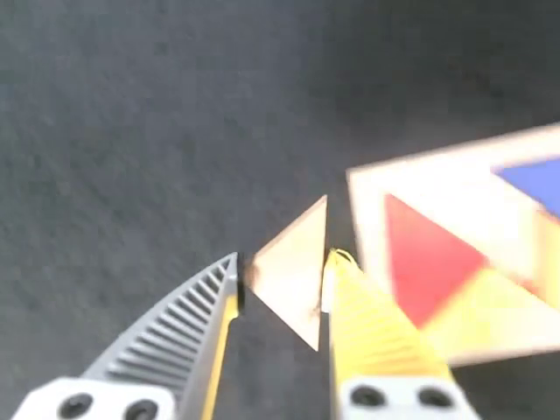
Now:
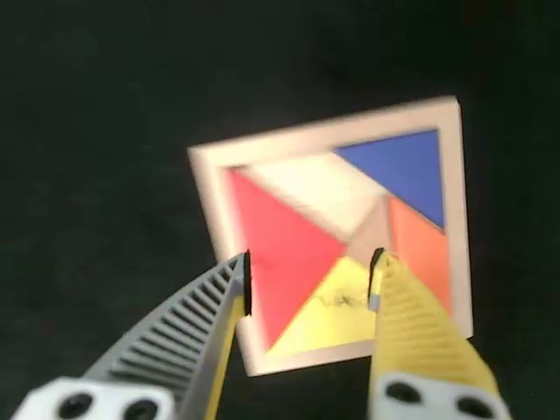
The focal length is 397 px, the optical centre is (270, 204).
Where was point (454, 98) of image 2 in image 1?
out of view
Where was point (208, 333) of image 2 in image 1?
on the gripper
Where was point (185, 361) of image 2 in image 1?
on the gripper
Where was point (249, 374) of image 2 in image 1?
hidden
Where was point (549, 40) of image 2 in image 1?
out of view
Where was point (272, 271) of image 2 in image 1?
[413, 280]
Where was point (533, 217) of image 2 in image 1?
out of view
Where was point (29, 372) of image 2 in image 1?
hidden
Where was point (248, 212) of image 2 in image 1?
[395, 228]
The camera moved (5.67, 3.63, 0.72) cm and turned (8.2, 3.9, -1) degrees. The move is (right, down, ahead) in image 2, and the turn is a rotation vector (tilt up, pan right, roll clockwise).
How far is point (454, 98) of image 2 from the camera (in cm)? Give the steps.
Same point in image 1: out of view, so can't triangulate
Depth by eye ≈ 17.6 cm
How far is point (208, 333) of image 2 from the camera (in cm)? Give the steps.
Same point in image 1: it moves with the camera, so can't triangulate
Depth by eye ≈ 9.3 cm
